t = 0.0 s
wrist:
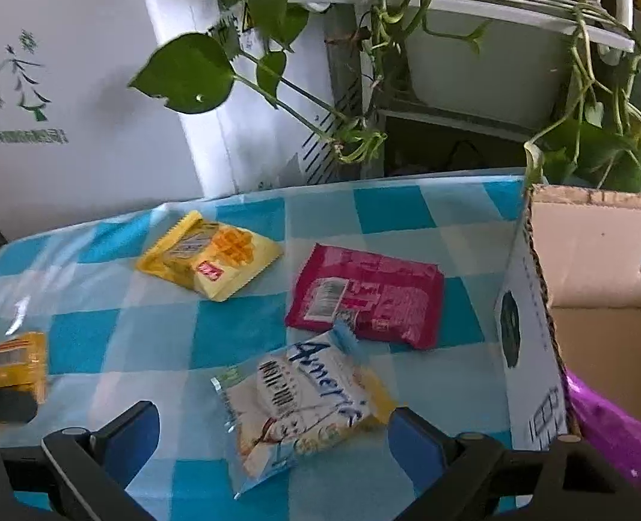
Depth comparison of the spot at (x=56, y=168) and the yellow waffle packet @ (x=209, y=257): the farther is the spot at (x=56, y=168).
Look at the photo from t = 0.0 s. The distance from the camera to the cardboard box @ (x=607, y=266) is 21.1 cm.
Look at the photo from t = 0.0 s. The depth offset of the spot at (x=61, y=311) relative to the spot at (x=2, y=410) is 11.3 cm.
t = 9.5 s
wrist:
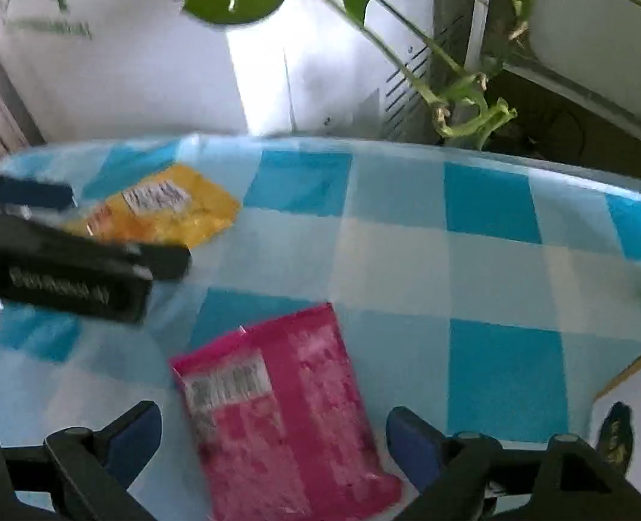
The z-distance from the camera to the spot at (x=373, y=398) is 16.9 cm.
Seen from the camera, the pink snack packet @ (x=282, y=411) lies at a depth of 15.3 cm.
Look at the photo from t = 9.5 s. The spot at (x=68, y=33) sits 30.3 cm from the camera.
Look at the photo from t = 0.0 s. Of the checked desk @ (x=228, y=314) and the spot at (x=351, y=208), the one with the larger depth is the spot at (x=351, y=208).
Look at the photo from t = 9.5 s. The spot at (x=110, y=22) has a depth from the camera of 25.9 cm.
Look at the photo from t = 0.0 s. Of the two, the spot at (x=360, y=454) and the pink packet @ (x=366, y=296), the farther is the pink packet @ (x=366, y=296).
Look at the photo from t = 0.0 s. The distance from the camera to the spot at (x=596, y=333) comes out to 21.7 cm.
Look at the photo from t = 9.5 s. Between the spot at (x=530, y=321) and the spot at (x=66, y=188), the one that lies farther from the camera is the spot at (x=66, y=188).
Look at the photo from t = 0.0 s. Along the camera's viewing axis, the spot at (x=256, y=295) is 27.9 cm out.
